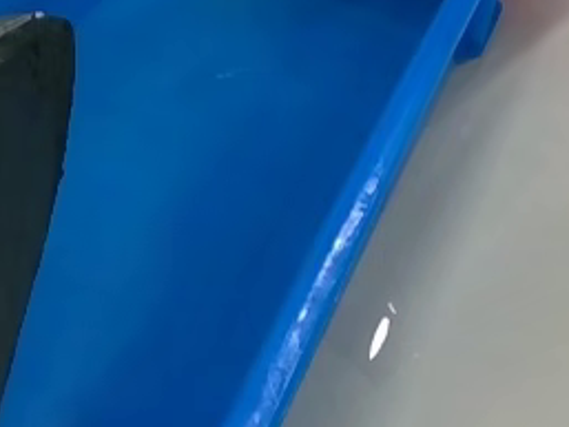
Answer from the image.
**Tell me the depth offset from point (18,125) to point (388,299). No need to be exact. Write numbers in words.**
Seventeen centimetres

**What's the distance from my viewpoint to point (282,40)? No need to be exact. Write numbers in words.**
Thirty-one centimetres

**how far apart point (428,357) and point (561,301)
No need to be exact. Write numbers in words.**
Four centimetres

